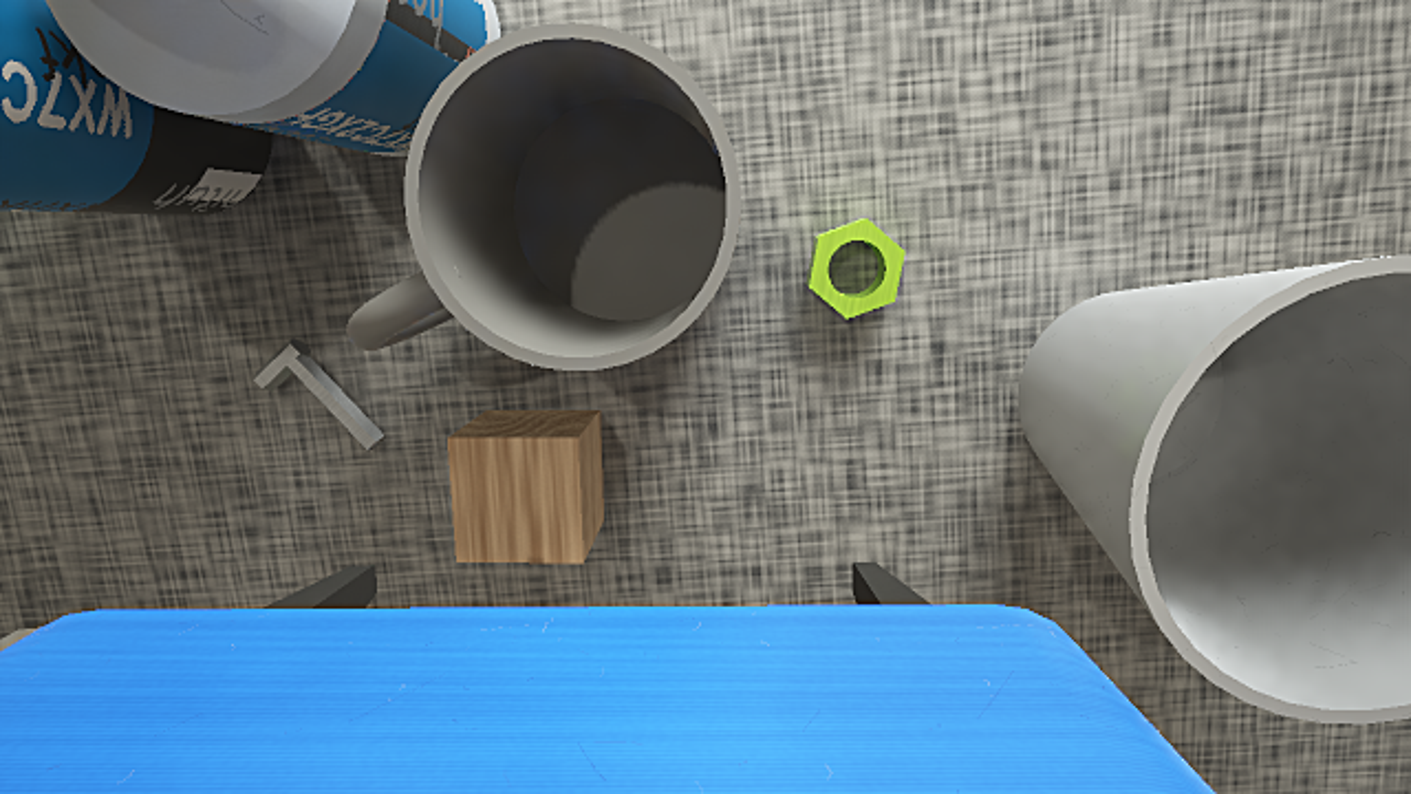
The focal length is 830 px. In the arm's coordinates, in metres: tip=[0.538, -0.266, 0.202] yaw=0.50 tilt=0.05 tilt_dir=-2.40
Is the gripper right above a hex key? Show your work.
Hex key: at (320, 387)
Where the gripper would land: (662, 445)
Error right in the image: about -0.108 m
Error up in the image: about 0.019 m
Image right, in the arm's axes = (cos(yaw), sin(yaw)) = (cos(0.50), sin(0.50)) = (0.878, 0.479)
Image up, in the arm's axes = (-sin(yaw), cos(yaw)) = (-0.479, 0.878)
Move = error right * image right + error up * image up = -0.108 * (0.878, 0.479) + 0.019 * (-0.479, 0.878) = (-0.104, -0.035) m
Goal = tip + move = (0.538, -0.266) + (-0.104, -0.035) = (0.434, -0.301) m
Distance to move = sqrt((-0.104)^2 + (-0.035)^2) = 0.110 m
Lined up (within 0.02 m)? 0.110 >= 0.02, so no
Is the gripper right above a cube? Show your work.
Cube: at (528, 486)
Where the gripper would land: (662, 445)
Error right in the image: about -0.035 m
Error up in the image: about -0.003 m
Image right, in the arm's axes = (cos(yaw), sin(yaw)) = (cos(0.50), sin(0.50)) = (0.878, 0.479)
Image up, in the arm's axes = (-sin(yaw), cos(yaw)) = (-0.479, 0.878)
Move = error right * image right + error up * image up = -0.035 * (0.878, 0.479) + (-0.003) * (-0.479, 0.878) = (-0.029, -0.019) m
Goal = tip + move = (0.538, -0.266) + (-0.029, -0.019) = (0.509, -0.285) m
Distance to move = sqrt((-0.029)^2 + (-0.019)^2) = 0.035 m
Lined up (within 0.02 m)? 0.035 >= 0.02, so no
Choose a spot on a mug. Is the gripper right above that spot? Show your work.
Mug: at (563, 201)
Where the gripper would land: (662, 445)
Error right in the image: about -0.029 m
Error up in the image: about 0.077 m
Image right, in the arm's axes = (cos(yaw), sin(yaw)) = (cos(0.50), sin(0.50)) = (0.878, 0.479)
Image up, in the arm's axes = (-sin(yaw), cos(yaw)) = (-0.479, 0.878)
Move = error right * image right + error up * image up = -0.029 * (0.878, 0.479) + 0.077 * (-0.479, 0.878) = (-0.062, 0.054) m
Goal = tip + move = (0.538, -0.266) + (-0.062, 0.054) = (0.476, -0.212) m
Distance to move = sqrt((-0.062)^2 + 0.054^2) = 0.082 m
Lined up (within 0.02 m)? 0.082 >= 0.02, so no
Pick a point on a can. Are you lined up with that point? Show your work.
Can: at (106, 135)
Where the gripper would land: (662, 445)
Error right in the image: about -0.119 m
Error up in the image: about 0.090 m
Image right, in the arm's axes = (cos(yaw), sin(yaw)) = (cos(0.50), sin(0.50)) = (0.878, 0.479)
Image up, in the arm's axes = (-sin(yaw), cos(yaw)) = (-0.479, 0.878)
Move = error right * image right + error up * image up = -0.119 * (0.878, 0.479) + 0.090 * (-0.479, 0.878) = (-0.148, 0.022) m
Goal = tip + move = (0.538, -0.266) + (-0.148, 0.022) = (0.390, -0.244) m
Distance to move = sqrt((-0.148)^2 + 0.022^2) = 0.150 m
Lined up (within 0.02 m)? 0.150 >= 0.02, so no
